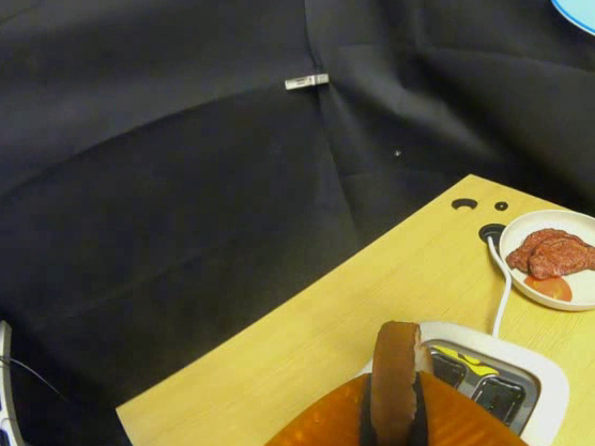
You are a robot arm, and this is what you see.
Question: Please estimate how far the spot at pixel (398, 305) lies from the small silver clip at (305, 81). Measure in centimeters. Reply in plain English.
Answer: Estimated: 62.7 centimeters.

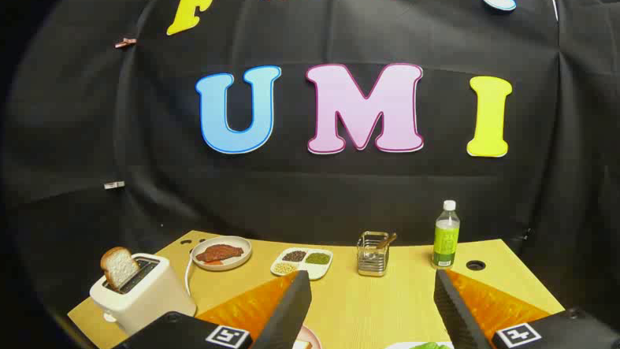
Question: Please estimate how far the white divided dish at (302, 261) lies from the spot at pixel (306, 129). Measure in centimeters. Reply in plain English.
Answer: Estimated: 46.5 centimeters.

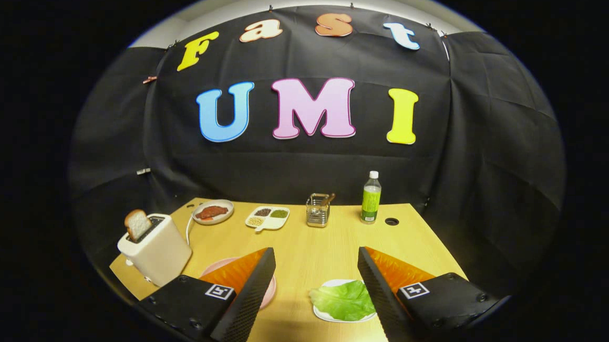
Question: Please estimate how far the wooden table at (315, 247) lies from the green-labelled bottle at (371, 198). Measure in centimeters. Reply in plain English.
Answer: Estimated: 26.4 centimeters.

